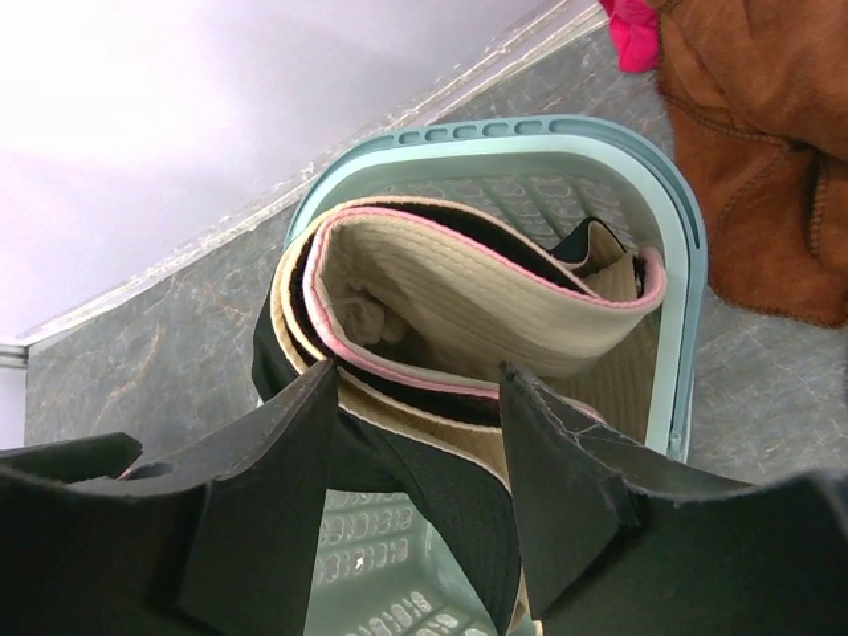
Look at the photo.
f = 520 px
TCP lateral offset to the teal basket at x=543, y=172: Right 0.053 m.
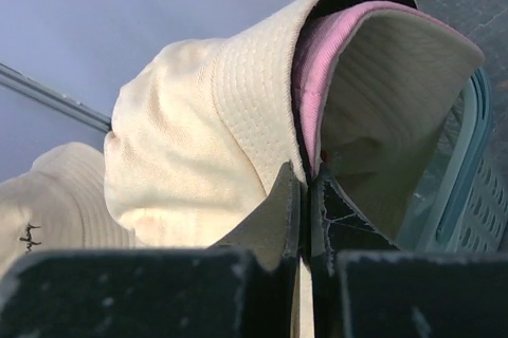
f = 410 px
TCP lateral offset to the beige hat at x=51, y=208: Left 0.250 m.
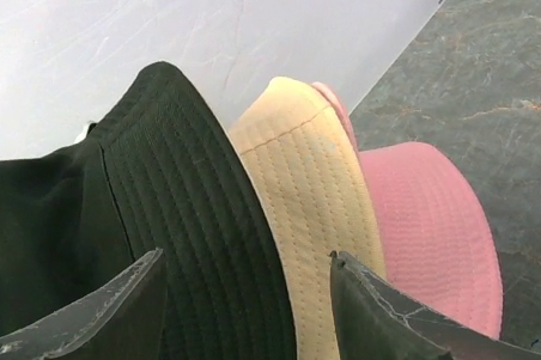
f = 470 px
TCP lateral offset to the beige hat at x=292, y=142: Right 0.021 m.
